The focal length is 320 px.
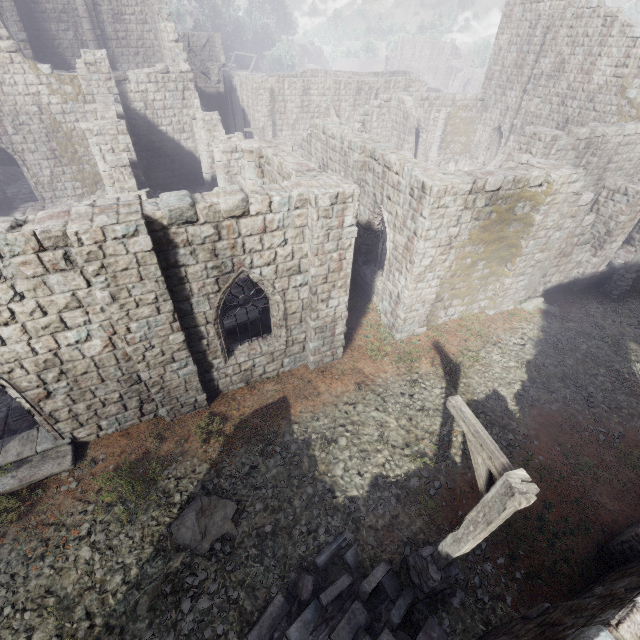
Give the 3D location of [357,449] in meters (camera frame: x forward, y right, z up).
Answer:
(9.34, 1.09, -3.78)

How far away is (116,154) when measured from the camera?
1320cm

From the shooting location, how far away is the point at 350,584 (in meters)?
6.85

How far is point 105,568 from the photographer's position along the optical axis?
281 inches

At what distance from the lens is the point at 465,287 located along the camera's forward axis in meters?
12.8

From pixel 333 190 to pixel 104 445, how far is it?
9684 mm

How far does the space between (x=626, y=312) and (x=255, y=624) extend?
59.8ft

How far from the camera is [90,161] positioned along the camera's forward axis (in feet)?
69.8

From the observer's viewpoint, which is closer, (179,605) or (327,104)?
(179,605)

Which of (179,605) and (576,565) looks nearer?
(179,605)

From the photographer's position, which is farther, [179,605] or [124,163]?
[124,163]

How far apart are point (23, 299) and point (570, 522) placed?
13.3 meters

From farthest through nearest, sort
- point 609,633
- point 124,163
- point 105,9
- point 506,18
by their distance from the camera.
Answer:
point 506,18
point 105,9
point 124,163
point 609,633

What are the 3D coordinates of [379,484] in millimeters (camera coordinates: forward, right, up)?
(8570, 1594, -4406)

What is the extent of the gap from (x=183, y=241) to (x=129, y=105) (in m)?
20.0

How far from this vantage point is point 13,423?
9.47 meters

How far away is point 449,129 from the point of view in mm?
29266

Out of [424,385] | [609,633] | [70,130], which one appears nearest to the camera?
[609,633]

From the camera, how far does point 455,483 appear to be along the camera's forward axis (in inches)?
338

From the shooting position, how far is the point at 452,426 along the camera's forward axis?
9914 millimetres

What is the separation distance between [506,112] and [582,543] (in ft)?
106

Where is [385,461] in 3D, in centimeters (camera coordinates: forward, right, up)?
(906, 185, -401)

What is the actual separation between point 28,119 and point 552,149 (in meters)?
29.2
